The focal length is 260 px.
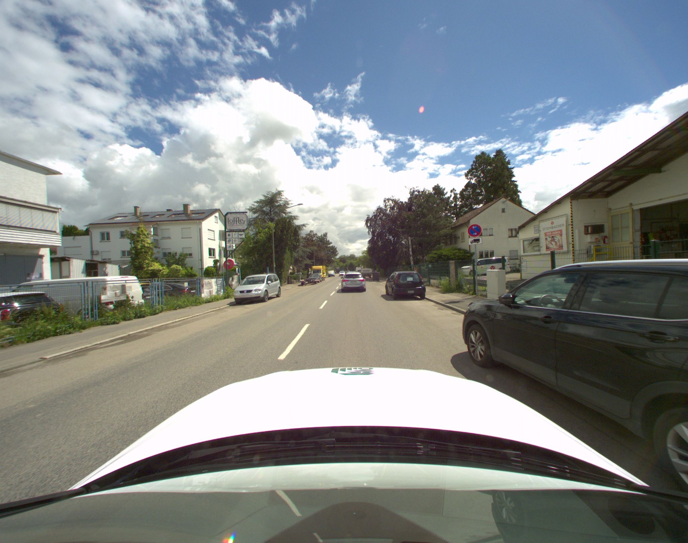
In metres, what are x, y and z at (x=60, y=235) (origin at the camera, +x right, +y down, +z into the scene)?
(-19.28, -2.31, 17.19)

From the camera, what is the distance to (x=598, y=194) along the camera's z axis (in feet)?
49.5

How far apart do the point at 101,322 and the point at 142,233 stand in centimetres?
2950

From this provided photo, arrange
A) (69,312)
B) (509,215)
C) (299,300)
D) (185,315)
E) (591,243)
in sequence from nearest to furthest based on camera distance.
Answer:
(69,312) < (185,315) < (299,300) < (591,243) < (509,215)

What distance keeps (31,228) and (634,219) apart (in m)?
34.7

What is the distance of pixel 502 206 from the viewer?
3227cm

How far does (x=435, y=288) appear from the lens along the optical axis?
17.0m

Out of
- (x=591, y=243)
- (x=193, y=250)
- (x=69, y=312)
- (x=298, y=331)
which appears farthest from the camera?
(x=193, y=250)

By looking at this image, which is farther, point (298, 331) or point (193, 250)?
point (193, 250)

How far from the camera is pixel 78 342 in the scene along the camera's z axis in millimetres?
6710

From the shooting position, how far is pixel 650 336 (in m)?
1.84

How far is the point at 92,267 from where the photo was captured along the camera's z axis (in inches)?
1166

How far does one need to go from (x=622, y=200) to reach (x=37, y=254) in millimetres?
35980

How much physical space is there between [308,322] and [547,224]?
1765 centimetres

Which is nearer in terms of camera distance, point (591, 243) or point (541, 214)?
point (591, 243)

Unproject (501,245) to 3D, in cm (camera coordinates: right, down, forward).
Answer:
(1911, -300, 3227)

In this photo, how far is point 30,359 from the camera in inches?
213

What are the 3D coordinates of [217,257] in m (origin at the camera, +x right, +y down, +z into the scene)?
(-20.88, -1.99, 41.00)

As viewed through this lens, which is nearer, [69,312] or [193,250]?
[69,312]

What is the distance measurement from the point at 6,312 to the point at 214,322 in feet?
18.2

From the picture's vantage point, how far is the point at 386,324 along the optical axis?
23.6ft

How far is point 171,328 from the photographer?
8.23 metres

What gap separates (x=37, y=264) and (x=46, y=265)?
0.57 metres
